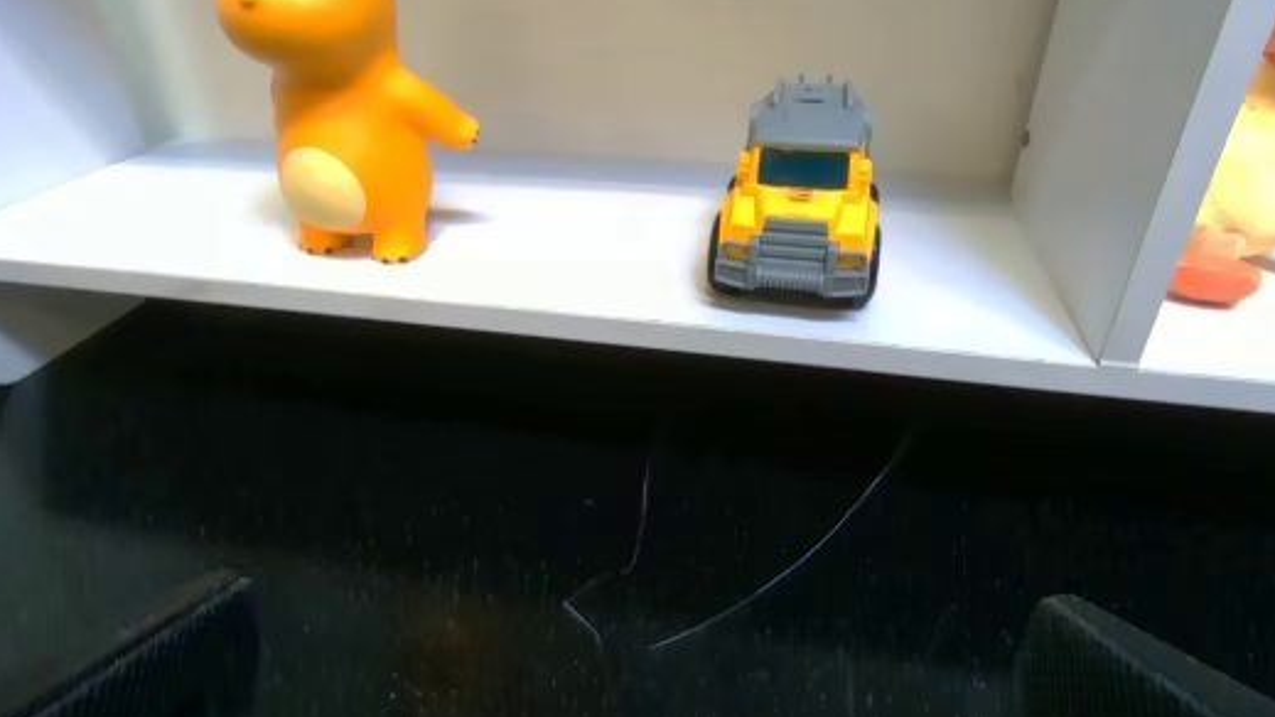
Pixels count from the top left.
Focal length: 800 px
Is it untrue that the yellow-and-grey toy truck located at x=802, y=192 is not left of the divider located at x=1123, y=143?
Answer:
yes
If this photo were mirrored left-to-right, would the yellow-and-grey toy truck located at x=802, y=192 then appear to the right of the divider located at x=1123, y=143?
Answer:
yes
